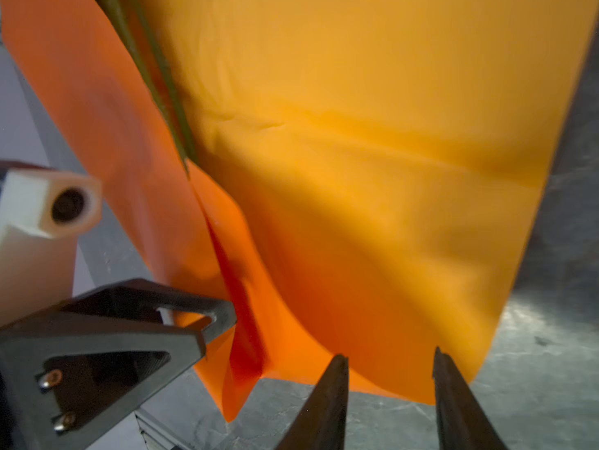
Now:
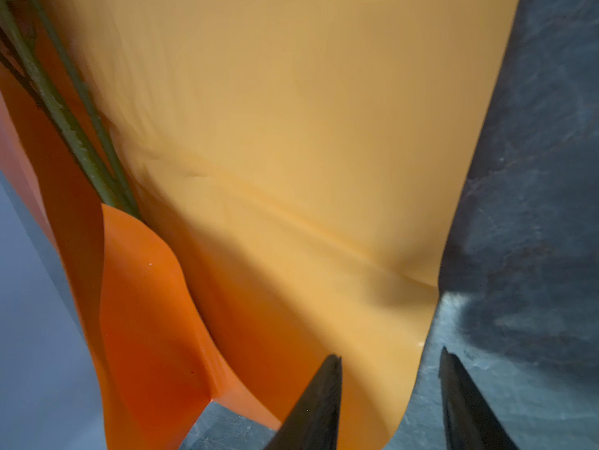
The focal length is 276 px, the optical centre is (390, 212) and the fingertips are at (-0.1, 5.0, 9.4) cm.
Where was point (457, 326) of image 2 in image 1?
[531, 312]
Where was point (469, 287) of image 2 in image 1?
[546, 275]
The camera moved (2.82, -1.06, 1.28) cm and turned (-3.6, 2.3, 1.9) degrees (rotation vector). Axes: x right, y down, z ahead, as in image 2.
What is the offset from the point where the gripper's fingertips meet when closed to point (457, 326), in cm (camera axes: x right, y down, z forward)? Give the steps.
Match in image 1: (531, 312)
Lens distortion: small
Corrected for the turn = (531, 312) rotated by (3.6, -2.3, -1.9) degrees = (518, 287)
Disparity in x = 518 - 457 = 61 px
Pixels from centre = 518 - 390 = 128 px
Depth = (focal length * move right - pixels from centre * move ahead) / disparity = (276 * 2.82 - 128 * 1.28) / 61 = (778.32 - 163.84) / 61 = 614.48 / 61 = 10.1 cm
Right of the camera ~ 2.5 cm
Down from the camera ~ 3.9 cm
From the fingertips = (right, down, depth) - fingertips = (2.5, 3.9, 10.1) - (-0.1, 5.0, 9.4) = (2.6, -1.1, 0.7) cm
Would closing now pinch that exact spot? maybe
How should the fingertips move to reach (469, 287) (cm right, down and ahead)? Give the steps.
Match in image 1: (546, 275)
Lens distortion: small
Corrected for the turn = (546, 275) rotated by (3.6, -2.3, -1.9) degrees = (532, 251)
Disparity in x = 532 - 469 = 63 px
Pixels from centre = 532 - 390 = 142 px
Depth = (focal length * move right - pixels from centre * move ahead) / disparity = (276 * 2.82 - 142 * 1.28) / 63 = (778.32 - 181.76) / 63 = 596.56 / 63 = 9.5 cm
Right of the camera ~ 2.7 cm
Down from the camera ~ 2.4 cm
From the fingertips = (right, down, depth) - fingertips = (2.7, 2.4, 9.5) - (-0.1, 5.0, 9.4) = (2.8, -2.6, 0.1) cm
Would closing now pinch that exact spot? no
